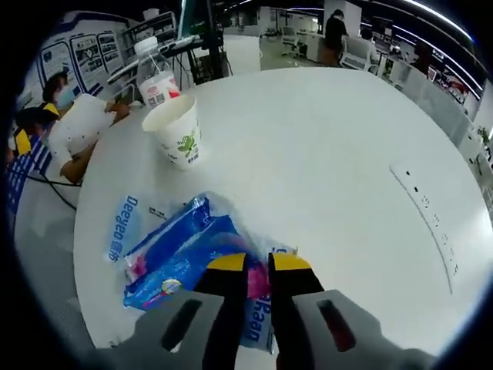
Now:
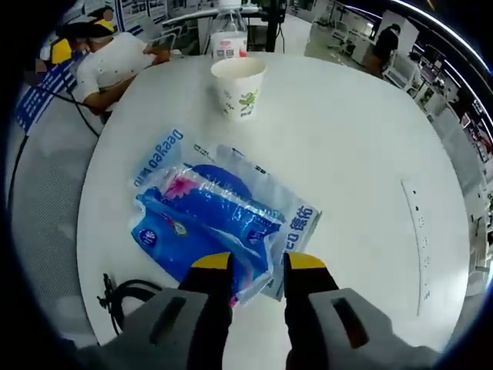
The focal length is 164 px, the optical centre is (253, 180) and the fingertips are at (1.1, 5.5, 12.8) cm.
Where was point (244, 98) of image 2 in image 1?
[182, 144]
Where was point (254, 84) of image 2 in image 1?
[188, 125]
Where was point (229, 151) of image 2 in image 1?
[181, 207]
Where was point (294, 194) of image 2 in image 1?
[262, 238]
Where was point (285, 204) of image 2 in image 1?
[254, 248]
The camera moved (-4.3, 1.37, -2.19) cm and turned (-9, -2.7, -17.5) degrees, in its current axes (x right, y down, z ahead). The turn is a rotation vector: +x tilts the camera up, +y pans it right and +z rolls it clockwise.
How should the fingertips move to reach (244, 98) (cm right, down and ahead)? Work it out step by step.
In image 1: (182, 144)
Lens distortion: too large to triangulate
Estimated depth ≈ 18.8 cm
Right of the camera ≈ -1.2 cm
Down from the camera ≈ -10.4 cm
From the fingertips = (right, down, depth) - fingertips = (-1.2, -10.4, 18.8) - (1.1, 5.5, 12.8) = (-2.3, -15.9, 6.0) cm
Between the fingers? no
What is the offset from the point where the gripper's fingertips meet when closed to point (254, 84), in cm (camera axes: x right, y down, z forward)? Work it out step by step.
In image 1: (188, 125)
Lens distortion: too large to triangulate
Estimated depth ≈ 17.4 cm
Right of the camera ≈ 0.1 cm
Down from the camera ≈ -11.7 cm
From the fingertips = (right, down, depth) - fingertips = (0.1, -11.7, 17.4) - (1.1, 5.5, 12.8) = (-1.0, -17.2, 4.6) cm
Between the fingers? no
